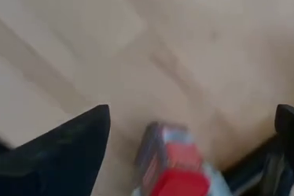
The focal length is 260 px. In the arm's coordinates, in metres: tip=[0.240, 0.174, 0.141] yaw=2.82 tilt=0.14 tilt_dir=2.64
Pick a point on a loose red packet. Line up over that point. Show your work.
Loose red packet: at (174, 176)
Where the gripper would land: (162, 34)
Gap right in the image ≈ 0.001 m
Gap up in the image ≈ -0.105 m
Image right, in the arm's axes = (cos(yaw), sin(yaw)) = (cos(2.82), sin(2.82)) = (-0.949, 0.316)
Image up, in the arm's axes = (-sin(yaw), cos(yaw)) = (-0.316, -0.949)
Move = gap right * image right + gap up * image up = 0.001 * (-0.949, 0.316) + (-0.105) * (-0.316, -0.949) = (0.032, 0.100) m
New position = tip + move = (0.240, 0.174) + (0.032, 0.100) = (0.272, 0.274) m
Length of the move = sqrt(0.032^2 + 0.100^2) = 0.105 m
Lined up before the move (within 0.02 m)? 0.105 >= 0.02, so no
